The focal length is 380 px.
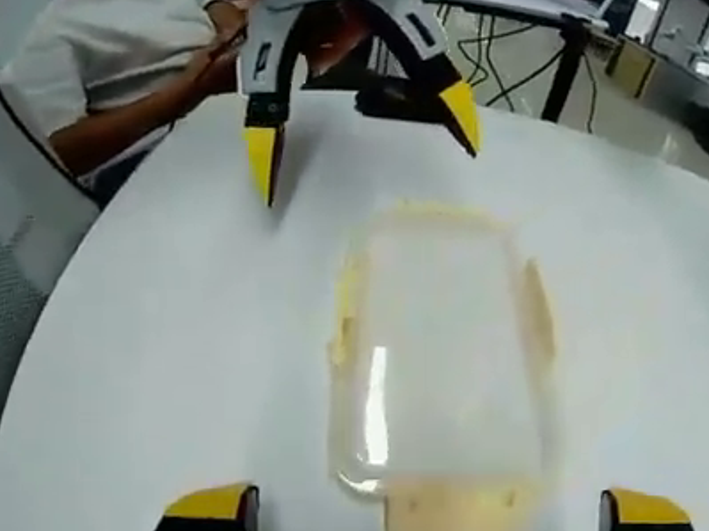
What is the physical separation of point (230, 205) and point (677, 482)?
1.119ft

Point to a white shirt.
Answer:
(118, 34)

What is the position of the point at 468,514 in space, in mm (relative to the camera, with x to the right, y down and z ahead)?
(44, 103, 124)

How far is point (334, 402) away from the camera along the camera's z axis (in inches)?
6.45

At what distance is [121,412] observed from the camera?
0.515ft

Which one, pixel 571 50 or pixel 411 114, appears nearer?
pixel 411 114

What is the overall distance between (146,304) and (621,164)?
1.587ft

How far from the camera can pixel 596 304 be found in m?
0.203

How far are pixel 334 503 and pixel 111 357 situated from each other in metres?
0.149

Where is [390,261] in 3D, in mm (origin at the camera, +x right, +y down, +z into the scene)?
(21, -2, 223)

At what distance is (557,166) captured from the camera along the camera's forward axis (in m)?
0.323

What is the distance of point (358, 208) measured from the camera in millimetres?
260

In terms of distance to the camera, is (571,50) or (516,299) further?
(571,50)

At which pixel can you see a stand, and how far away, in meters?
(564, 73), 0.538 meters

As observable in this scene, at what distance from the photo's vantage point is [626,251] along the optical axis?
9.49 inches

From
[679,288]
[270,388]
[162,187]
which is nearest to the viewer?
[270,388]

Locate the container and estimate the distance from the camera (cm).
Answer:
(438,363), 17.6 cm

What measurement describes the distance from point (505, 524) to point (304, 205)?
23.0 cm

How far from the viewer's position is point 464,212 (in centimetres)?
25.9

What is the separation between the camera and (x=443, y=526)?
0.400 feet
